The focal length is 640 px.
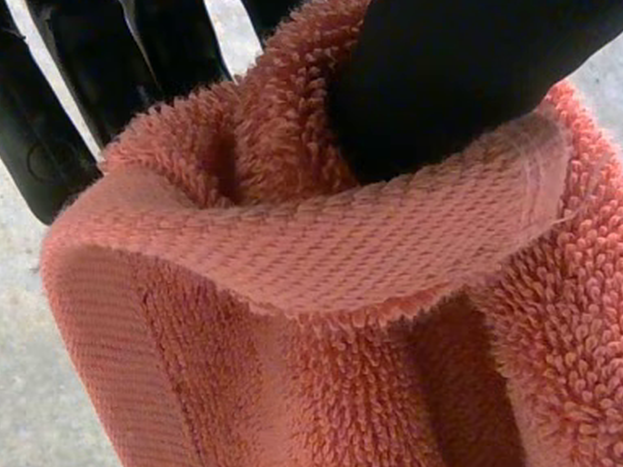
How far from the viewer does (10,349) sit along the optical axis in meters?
0.601

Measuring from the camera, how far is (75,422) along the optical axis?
0.603 meters

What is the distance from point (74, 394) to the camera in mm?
610

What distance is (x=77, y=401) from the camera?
1.997 ft

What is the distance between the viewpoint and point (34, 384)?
60.0 centimetres

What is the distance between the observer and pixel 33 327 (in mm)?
614

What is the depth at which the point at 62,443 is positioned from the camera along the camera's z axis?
0.594 meters
